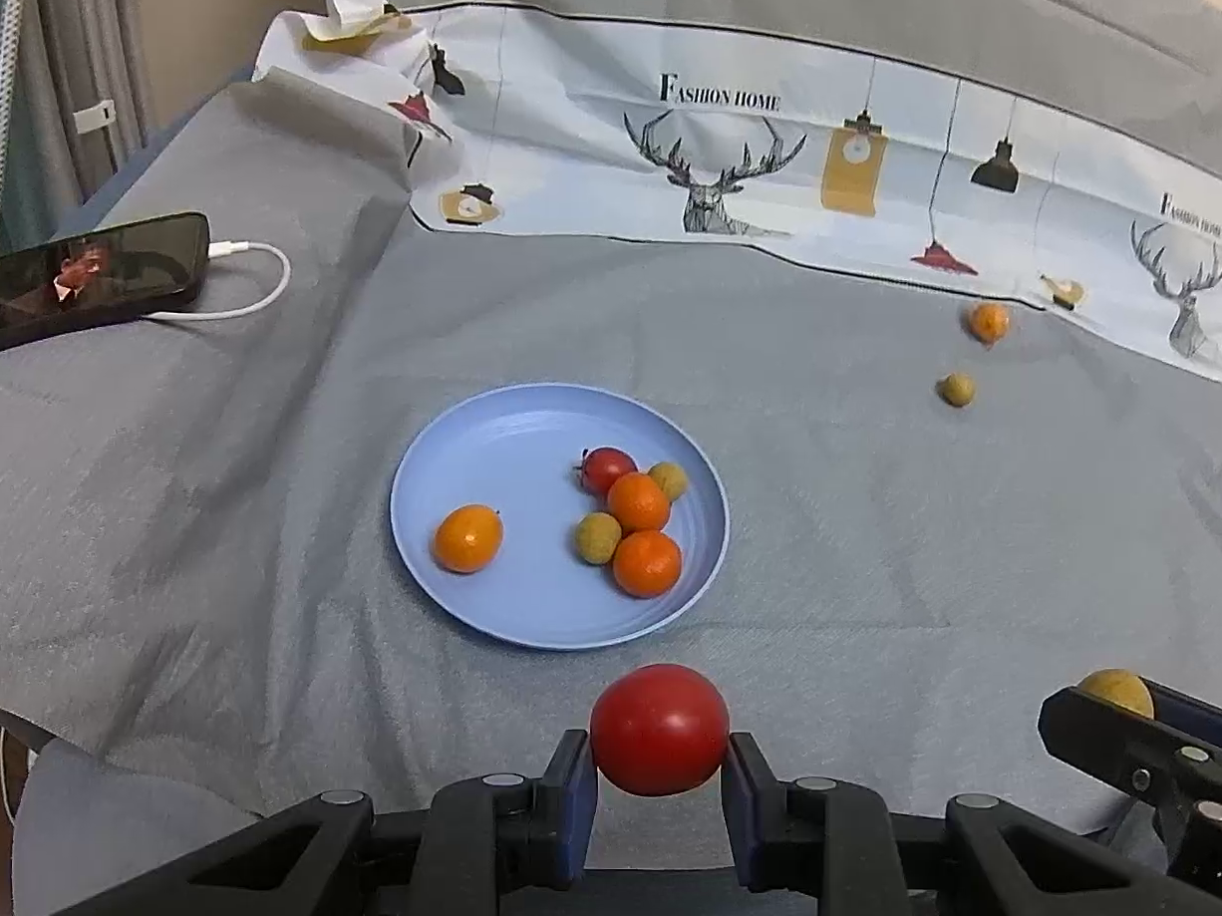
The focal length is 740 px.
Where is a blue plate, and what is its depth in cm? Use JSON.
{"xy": [503, 450], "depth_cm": 44.6}
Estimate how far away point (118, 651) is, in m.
0.231
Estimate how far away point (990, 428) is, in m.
0.552
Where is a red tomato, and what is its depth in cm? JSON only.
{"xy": [659, 729], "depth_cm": 13.2}
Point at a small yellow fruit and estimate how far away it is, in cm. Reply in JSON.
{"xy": [597, 535], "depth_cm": 40.3}
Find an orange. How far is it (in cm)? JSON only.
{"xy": [647, 562], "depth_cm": 39.5}
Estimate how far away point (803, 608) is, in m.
0.425
